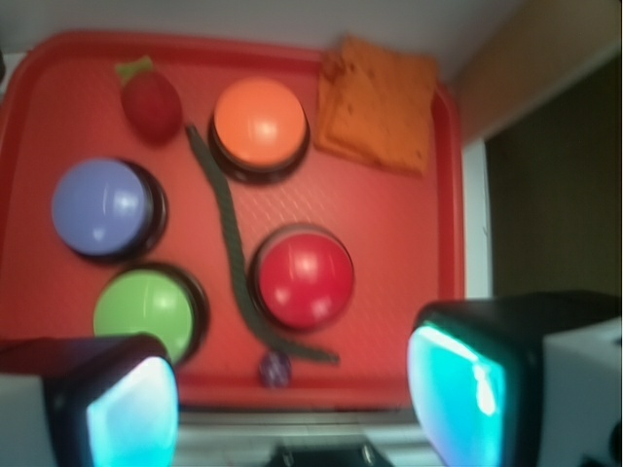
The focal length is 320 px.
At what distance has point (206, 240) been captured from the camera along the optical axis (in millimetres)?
263

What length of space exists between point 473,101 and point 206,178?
0.794 feet

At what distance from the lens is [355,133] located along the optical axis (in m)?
0.269

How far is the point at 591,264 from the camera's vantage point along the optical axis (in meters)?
0.234

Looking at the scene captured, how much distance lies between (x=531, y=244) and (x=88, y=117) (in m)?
0.413

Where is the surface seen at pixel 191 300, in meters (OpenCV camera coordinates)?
(-0.077, 0.045, 0.234)

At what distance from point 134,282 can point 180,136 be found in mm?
129

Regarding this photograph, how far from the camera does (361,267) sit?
0.275 metres

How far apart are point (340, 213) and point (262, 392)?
0.518 feet

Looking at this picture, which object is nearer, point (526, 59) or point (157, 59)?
point (526, 59)

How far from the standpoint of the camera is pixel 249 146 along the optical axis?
0.802ft

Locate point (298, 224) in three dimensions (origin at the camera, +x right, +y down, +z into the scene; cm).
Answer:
(0.2, -1.1, 25.8)

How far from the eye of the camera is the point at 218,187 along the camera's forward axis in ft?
0.871

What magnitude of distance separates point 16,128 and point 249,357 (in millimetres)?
276

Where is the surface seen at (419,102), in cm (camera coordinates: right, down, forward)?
(11.1, -12.2, 28.3)

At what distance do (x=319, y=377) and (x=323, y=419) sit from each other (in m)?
0.032

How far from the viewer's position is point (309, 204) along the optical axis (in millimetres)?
276

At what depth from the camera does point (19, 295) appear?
0.781 feet

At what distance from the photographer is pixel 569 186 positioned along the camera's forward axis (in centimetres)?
25.2
